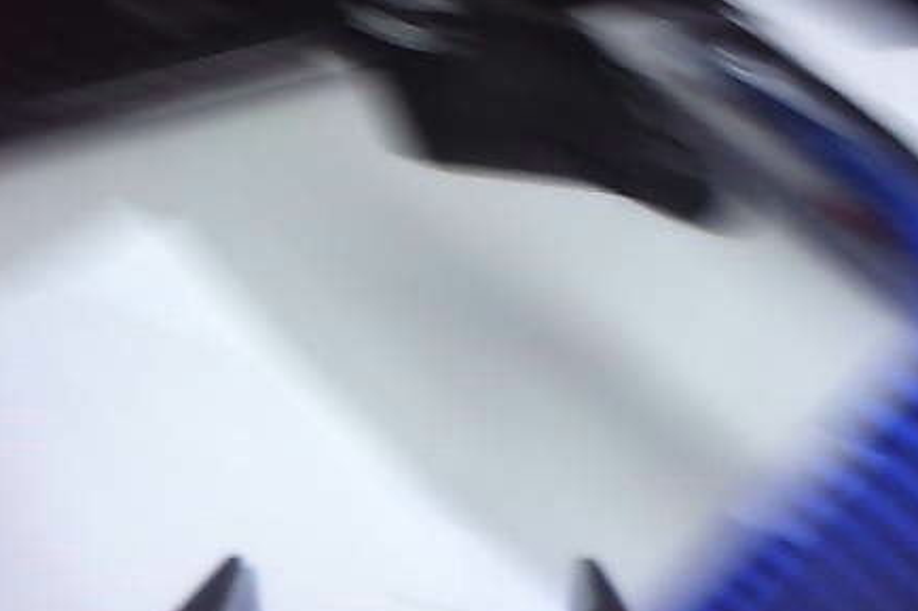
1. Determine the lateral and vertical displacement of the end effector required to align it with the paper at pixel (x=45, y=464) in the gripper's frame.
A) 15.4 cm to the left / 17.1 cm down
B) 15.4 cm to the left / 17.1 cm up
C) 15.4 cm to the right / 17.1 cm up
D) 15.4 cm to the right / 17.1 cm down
A
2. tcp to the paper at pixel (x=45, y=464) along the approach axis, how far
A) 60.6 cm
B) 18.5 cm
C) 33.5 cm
B
